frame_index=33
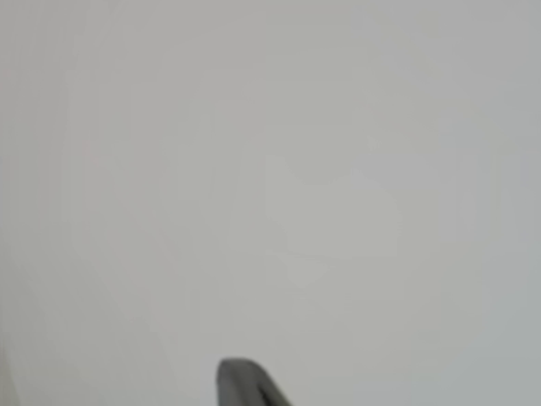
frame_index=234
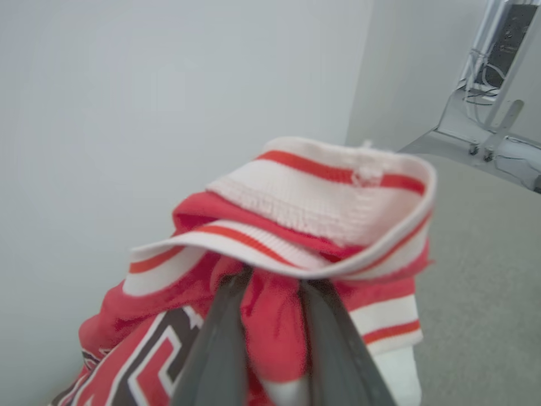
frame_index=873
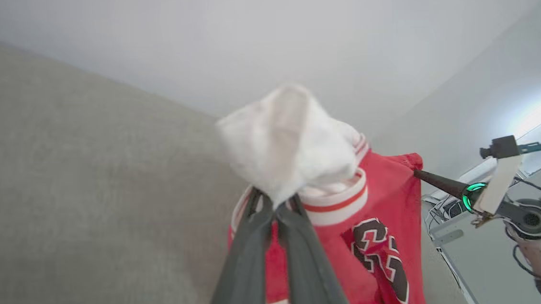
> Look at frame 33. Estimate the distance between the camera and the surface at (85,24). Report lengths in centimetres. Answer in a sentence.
From the lens, the surface at (85,24) is about 52.3 cm away.
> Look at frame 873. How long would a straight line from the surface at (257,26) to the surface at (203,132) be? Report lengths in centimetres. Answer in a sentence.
Between the surface at (257,26) and the surface at (203,132), the distance is 22.0 cm.
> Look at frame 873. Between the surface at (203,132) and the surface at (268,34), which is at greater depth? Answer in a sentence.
Comparing the surface at (268,34) and the surface at (203,132), the more distant object is the surface at (268,34).
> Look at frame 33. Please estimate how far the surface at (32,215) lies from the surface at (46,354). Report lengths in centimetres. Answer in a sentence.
The surface at (46,354) lies at a distance from the surface at (32,215) of about 15.9 cm.
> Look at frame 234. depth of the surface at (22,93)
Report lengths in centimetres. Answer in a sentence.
Looking through the camera, the surface at (22,93) is about 21.4 cm away.
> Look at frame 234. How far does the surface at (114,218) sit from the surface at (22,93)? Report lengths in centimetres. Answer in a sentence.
Between the surface at (22,93) and the surface at (114,218), the distance is 15.0 cm.
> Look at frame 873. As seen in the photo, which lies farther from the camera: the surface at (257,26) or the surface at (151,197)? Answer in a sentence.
Comparing the surface at (151,197) and the surface at (257,26), the more distant object is the surface at (257,26).
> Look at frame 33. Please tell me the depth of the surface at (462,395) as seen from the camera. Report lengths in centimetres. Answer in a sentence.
The camera depth at the surface at (462,395) is 73.0 cm.
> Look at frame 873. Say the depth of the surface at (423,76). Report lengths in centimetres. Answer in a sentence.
Along the camera's viewing axis, the surface at (423,76) is 59.3 cm out.
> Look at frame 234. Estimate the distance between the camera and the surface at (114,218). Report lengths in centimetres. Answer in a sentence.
Seen from the camera, the surface at (114,218) lies at a depth of 31.9 cm.
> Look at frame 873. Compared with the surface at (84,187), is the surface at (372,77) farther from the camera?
yep
